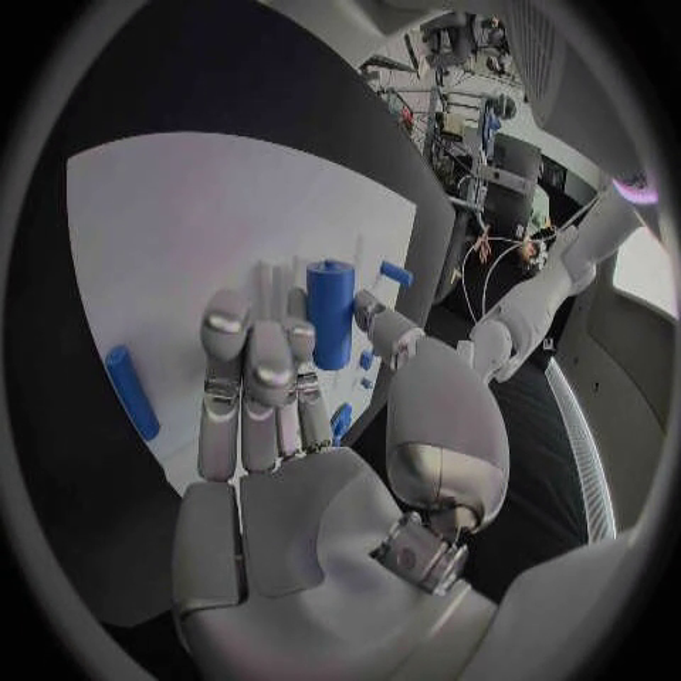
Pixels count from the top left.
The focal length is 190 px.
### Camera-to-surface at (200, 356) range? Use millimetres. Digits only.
110

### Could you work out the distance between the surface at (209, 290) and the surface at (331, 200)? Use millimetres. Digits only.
112

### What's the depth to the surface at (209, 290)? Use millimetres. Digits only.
101

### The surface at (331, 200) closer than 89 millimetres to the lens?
no

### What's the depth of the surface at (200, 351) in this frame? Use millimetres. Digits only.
109

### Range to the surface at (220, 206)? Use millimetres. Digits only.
87

